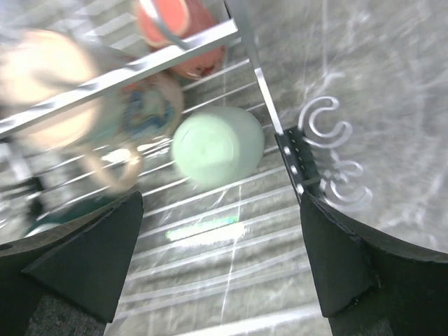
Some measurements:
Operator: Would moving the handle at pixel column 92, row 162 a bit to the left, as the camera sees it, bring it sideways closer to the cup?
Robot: no
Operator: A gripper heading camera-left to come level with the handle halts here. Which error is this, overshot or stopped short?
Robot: stopped short
